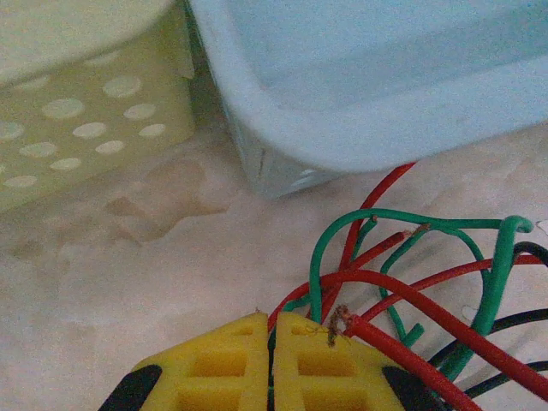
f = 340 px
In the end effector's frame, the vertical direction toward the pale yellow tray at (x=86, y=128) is up.
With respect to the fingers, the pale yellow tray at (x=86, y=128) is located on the left.
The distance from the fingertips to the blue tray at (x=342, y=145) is 6.3 centimetres.
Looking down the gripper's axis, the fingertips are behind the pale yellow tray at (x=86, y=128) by 2.3 centimetres.
